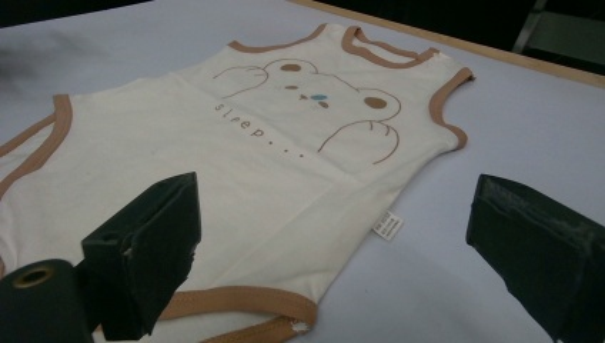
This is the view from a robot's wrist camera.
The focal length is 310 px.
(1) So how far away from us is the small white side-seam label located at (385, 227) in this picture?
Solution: 184 mm
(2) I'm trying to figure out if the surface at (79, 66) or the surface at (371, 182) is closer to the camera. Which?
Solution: the surface at (371, 182)
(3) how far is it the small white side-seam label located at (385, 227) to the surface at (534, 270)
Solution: 114 mm
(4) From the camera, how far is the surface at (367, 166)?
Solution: 225 mm
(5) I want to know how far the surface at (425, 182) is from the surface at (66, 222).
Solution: 230 mm
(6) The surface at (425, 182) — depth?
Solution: 212 mm
